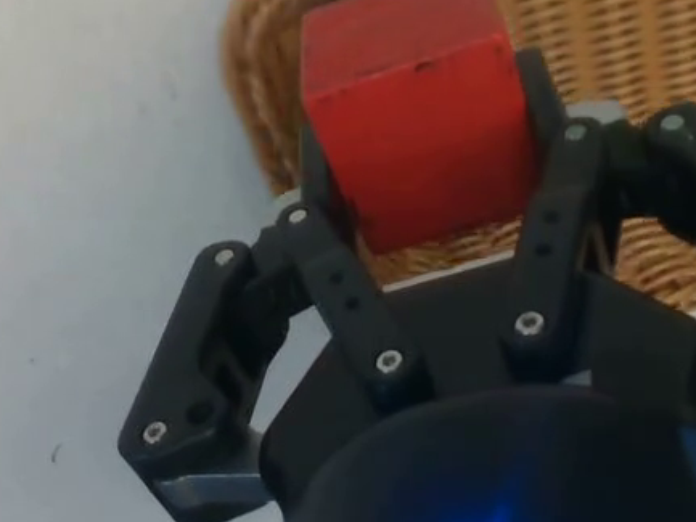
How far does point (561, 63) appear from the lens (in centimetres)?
38.1

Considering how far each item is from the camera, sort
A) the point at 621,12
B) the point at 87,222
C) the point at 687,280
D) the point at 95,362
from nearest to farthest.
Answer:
the point at 621,12 < the point at 687,280 < the point at 87,222 < the point at 95,362

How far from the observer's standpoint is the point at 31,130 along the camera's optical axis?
400 mm

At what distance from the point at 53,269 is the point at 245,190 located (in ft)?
0.327

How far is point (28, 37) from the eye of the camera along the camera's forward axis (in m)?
0.375

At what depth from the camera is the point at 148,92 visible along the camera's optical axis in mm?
392

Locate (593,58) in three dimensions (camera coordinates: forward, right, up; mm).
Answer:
(380, 94, 78)

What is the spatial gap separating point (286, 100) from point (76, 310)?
185mm

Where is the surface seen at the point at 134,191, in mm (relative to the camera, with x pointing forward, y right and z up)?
(423, -93, 30)

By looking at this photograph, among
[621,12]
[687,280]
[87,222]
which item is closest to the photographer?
[621,12]

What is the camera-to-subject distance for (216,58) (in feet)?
1.262

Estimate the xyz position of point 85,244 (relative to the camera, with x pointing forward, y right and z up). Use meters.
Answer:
(0.440, -0.119, 0.007)

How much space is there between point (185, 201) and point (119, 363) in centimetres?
10.8

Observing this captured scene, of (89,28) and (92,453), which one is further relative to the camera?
(92,453)

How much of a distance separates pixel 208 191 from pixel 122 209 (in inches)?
1.54

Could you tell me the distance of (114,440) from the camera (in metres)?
0.524

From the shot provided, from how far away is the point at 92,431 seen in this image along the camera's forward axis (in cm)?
51.8

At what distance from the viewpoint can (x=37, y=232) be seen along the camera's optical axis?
43.4 centimetres

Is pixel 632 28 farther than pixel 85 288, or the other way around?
pixel 85 288

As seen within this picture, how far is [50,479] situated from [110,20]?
0.283 m

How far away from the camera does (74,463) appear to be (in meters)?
0.535

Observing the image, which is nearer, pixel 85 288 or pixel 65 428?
pixel 85 288
